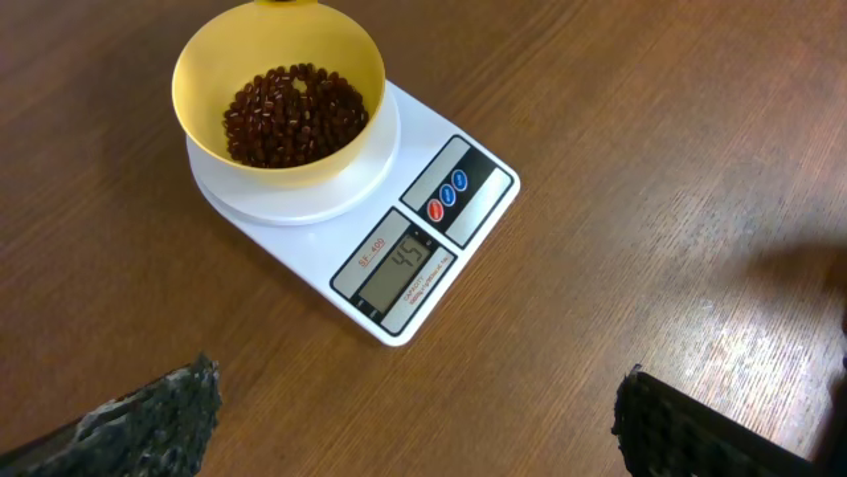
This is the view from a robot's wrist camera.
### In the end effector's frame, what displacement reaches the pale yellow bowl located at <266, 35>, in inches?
Left by 4.0 in; up by 2.7 in; forward by 9.3 in

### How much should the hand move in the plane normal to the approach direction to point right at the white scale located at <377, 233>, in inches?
Left by 1.2 in; down by 2.0 in

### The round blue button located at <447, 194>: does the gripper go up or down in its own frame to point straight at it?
Down

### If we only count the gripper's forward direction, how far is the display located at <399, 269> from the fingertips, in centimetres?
17.4 cm

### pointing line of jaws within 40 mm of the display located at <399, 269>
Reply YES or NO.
NO

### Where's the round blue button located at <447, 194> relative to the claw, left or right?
Right

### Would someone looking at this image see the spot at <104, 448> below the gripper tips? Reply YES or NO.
YES

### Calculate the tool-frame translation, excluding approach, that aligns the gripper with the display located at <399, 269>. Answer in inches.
Left by 0.6 in; down by 2.7 in

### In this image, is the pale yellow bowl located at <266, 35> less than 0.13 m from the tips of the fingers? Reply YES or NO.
NO

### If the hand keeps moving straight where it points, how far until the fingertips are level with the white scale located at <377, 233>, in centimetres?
18.7 cm

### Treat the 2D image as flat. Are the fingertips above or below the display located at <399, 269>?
Below

